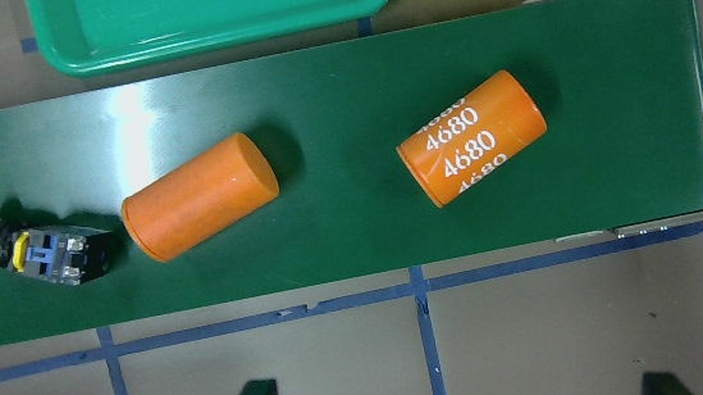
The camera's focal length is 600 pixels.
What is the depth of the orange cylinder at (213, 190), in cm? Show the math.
True size ≈ 8.9 cm
Edges: (133, 238), (264, 160)
Size in the image = √((264 − 133)² + (238 − 160)²) = 152 px
Depth = focal length × true size ÷ size in the image = 600 × 8.9 ÷ 152 = 35.1 cm
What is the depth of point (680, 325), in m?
0.462
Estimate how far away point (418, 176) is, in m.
0.349
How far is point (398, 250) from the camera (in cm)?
38.2
